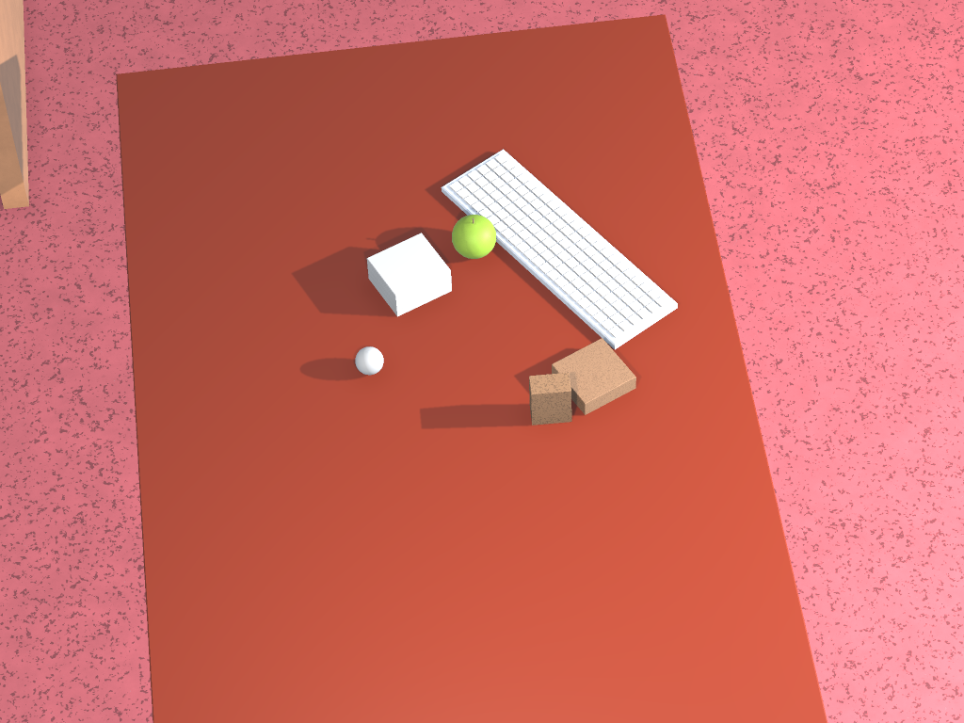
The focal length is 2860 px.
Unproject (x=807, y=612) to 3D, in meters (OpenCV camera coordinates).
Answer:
(0.588, 0.453, 5.173)

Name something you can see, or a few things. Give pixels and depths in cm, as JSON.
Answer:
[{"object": "box", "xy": [550, 398], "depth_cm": 431.2}]

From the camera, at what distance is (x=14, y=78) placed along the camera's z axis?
5.848 m

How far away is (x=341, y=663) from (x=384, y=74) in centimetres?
117.3

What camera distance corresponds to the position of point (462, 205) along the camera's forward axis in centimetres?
462.7

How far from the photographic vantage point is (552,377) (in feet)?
14.169

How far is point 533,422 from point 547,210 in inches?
16.66

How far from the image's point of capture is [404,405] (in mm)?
4392

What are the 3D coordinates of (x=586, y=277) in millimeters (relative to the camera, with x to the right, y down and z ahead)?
(166, -133, 4519)

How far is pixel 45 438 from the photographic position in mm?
5477

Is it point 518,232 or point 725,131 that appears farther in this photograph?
point 725,131

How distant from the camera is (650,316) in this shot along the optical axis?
14.659ft

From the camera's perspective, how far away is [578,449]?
432.8cm

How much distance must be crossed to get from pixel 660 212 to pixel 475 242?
0.318m

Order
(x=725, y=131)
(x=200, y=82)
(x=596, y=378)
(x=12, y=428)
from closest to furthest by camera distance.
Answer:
(x=596, y=378), (x=200, y=82), (x=12, y=428), (x=725, y=131)

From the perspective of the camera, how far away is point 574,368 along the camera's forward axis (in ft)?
14.399

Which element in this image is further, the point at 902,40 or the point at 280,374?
the point at 902,40

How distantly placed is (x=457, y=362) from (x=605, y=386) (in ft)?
0.791
